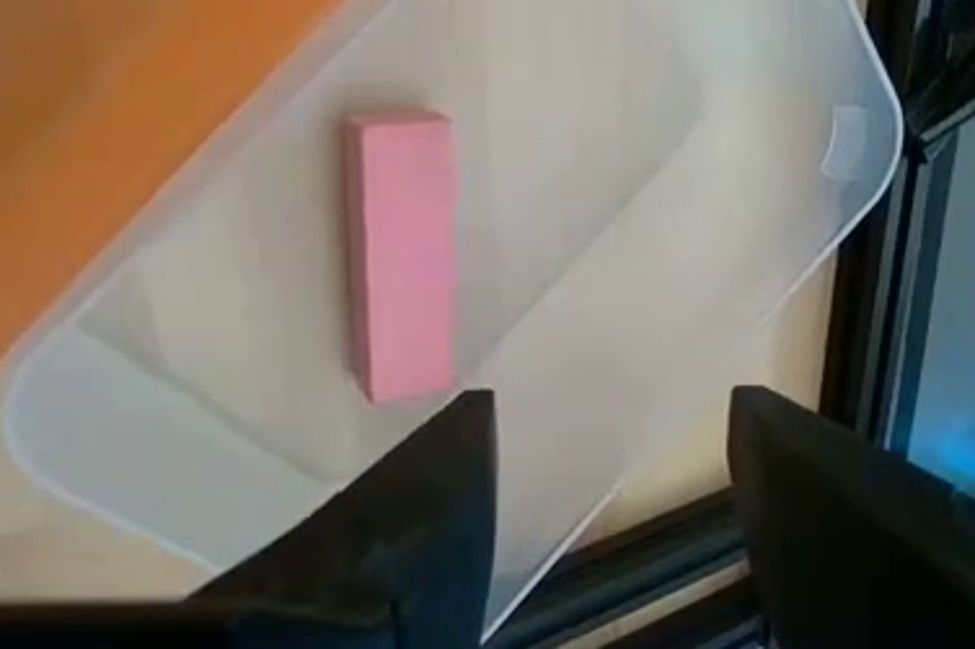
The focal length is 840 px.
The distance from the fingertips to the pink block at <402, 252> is 12 centimeters.
